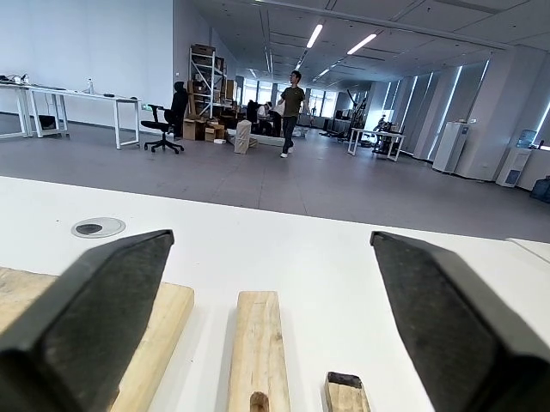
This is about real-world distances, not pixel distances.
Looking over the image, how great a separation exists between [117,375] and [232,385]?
0.104m

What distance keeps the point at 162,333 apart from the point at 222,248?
15.7 centimetres

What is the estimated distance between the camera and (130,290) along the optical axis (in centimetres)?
7.1

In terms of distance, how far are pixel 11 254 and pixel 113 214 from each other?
124mm

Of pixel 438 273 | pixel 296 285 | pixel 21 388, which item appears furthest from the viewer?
pixel 296 285

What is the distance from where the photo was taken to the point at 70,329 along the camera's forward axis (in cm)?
5.1

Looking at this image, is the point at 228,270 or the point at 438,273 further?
the point at 228,270

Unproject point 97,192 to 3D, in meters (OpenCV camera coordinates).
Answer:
(-0.288, -0.046, 0.426)

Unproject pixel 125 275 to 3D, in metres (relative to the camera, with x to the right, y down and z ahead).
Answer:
(-0.039, 0.014, 0.069)

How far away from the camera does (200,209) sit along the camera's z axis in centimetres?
43.2

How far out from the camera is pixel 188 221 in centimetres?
38.3

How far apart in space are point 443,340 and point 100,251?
0.086 metres

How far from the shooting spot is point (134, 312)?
0.236 ft

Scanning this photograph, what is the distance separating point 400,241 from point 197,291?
0.683ft

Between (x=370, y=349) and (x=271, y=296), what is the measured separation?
9.0 centimetres

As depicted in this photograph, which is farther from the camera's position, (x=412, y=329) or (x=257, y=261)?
(x=257, y=261)

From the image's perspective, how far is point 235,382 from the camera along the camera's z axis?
15.1 cm

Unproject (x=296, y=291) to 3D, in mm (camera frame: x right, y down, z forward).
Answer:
(23, 72, 267)

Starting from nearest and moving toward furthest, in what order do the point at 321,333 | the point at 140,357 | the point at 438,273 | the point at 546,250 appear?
the point at 438,273 → the point at 140,357 → the point at 321,333 → the point at 546,250

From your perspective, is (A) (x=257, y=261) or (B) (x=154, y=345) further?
(A) (x=257, y=261)

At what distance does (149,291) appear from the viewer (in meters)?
0.080

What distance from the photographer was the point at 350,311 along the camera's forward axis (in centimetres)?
25.1

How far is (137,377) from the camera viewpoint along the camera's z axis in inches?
5.71
